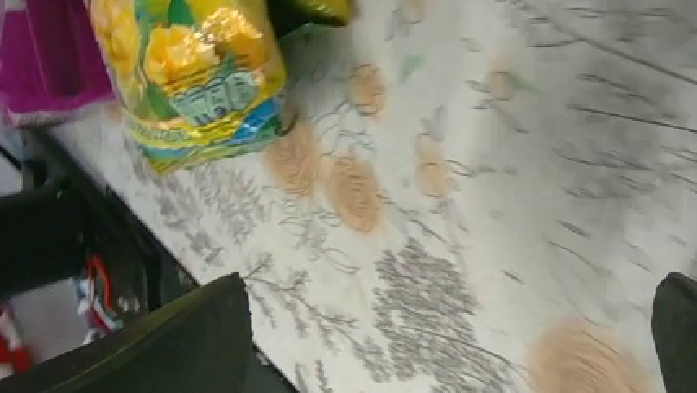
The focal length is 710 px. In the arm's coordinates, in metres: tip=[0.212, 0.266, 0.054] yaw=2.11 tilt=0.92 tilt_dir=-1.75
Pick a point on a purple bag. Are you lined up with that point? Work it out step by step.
Purple bag: at (18, 57)
Where the gripper would land, going straight down: (582, 232)
Error right in the picture ≈ -0.250 m
Error up in the picture ≈ 0.031 m
Picture right, in the arm's axes = (cos(yaw), sin(yaw)) = (cos(2.11), sin(2.11)) = (-0.513, 0.858)
Picture up, in the arm's axes = (-sin(yaw), cos(yaw)) = (-0.858, -0.513)
Move = error right · picture right + error up · picture up = -0.250 · (-0.513, 0.858) + 0.031 · (-0.858, -0.513) = (0.102, -0.230) m
New position = tip + move = (0.212, 0.266) + (0.102, -0.230) = (0.314, 0.036) m
Distance to move = √(0.102² + (-0.230)²) = 0.252 m
Lined up (within 0.02 m)? 0.252 ≥ 0.02, so no
